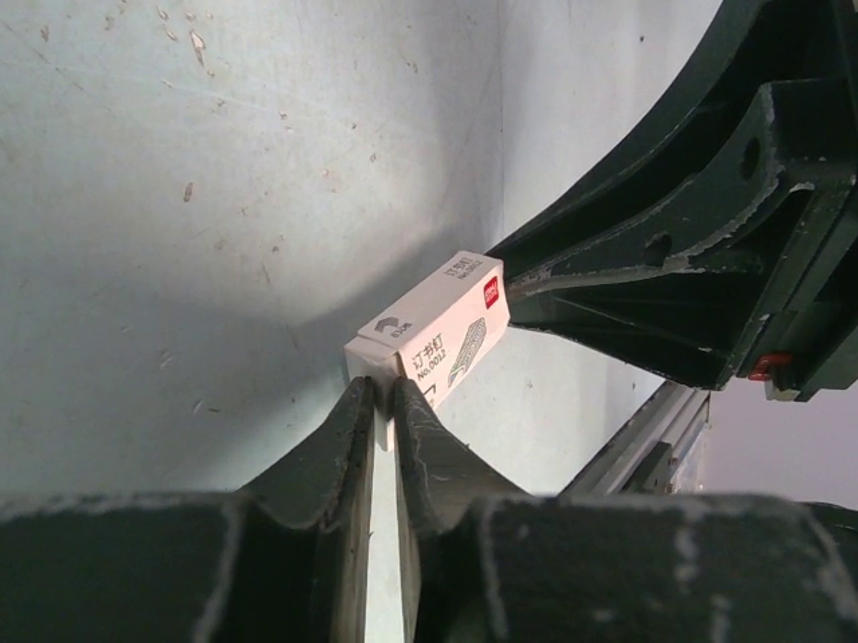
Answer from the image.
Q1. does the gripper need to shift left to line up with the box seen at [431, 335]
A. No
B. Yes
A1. A

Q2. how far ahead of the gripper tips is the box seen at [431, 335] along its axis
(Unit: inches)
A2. 0.6 inches

